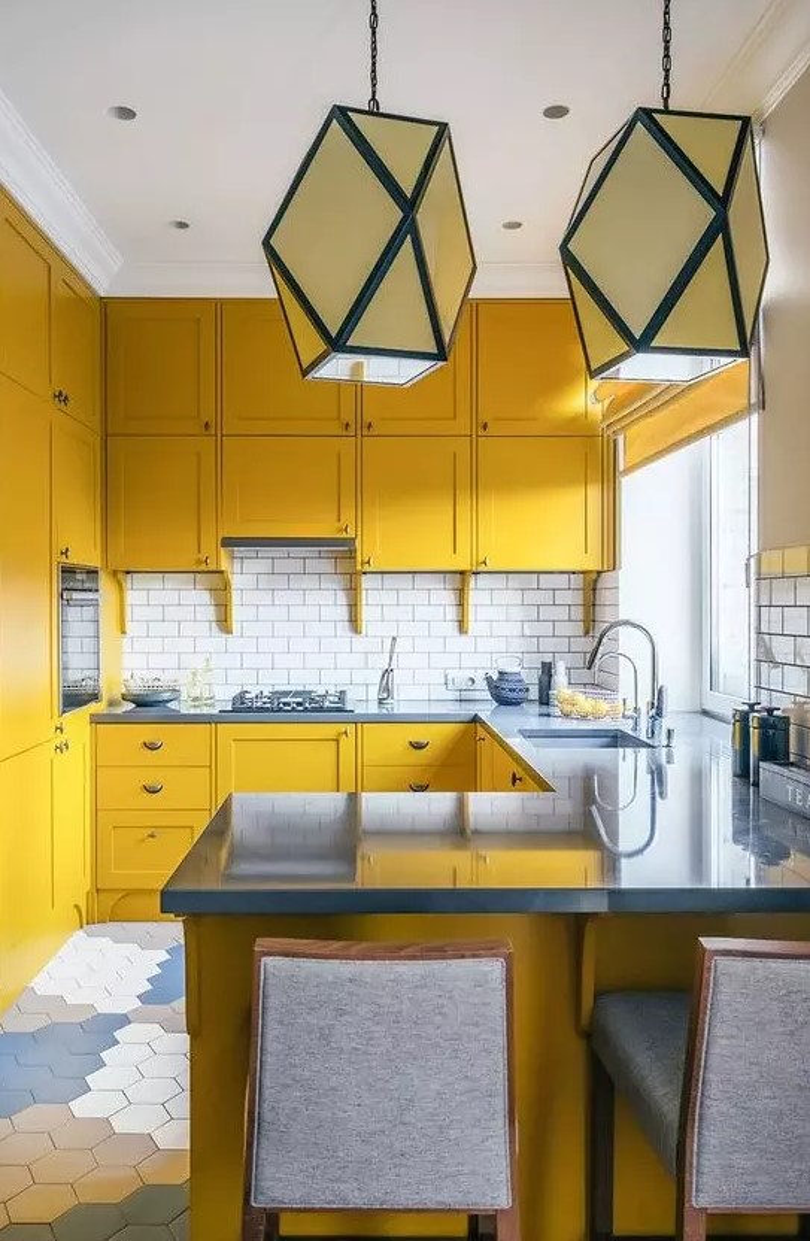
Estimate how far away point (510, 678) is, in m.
4.289
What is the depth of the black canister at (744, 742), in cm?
243.6
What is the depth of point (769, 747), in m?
2.346
